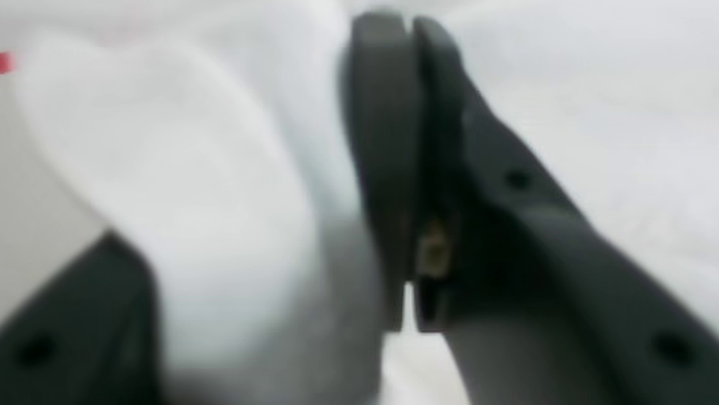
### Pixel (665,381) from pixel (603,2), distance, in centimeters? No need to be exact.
~19 cm.

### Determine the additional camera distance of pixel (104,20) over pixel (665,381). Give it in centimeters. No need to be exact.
~21 cm.

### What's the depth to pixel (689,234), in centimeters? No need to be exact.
~22 cm.

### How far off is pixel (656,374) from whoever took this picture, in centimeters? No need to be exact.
~6 cm.

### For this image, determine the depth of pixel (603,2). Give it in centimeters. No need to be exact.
~23 cm.

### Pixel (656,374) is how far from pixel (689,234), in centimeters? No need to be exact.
~18 cm.

